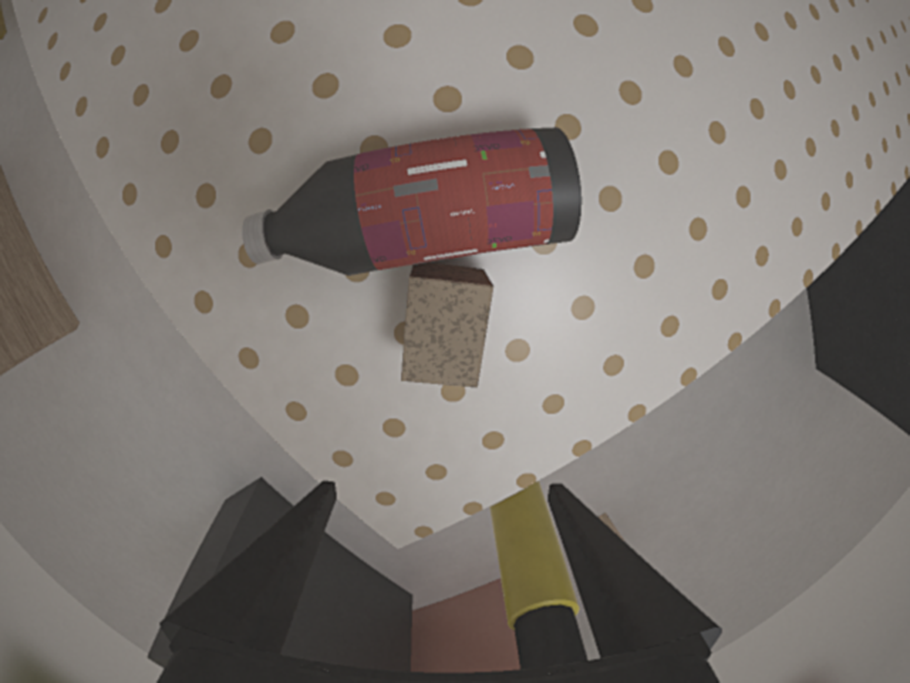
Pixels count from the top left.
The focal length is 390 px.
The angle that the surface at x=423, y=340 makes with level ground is 0°.
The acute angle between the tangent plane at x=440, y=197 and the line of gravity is 87°.
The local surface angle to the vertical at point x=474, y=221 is 68°.
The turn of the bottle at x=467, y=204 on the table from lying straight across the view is 9°.
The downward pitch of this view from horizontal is 68°.
